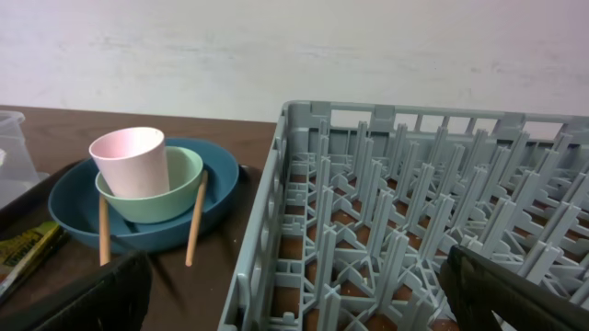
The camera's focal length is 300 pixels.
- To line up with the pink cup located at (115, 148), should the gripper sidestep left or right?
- Left
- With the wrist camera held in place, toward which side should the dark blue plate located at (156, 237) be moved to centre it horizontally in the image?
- Right
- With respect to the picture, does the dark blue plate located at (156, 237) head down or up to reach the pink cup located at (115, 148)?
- Up
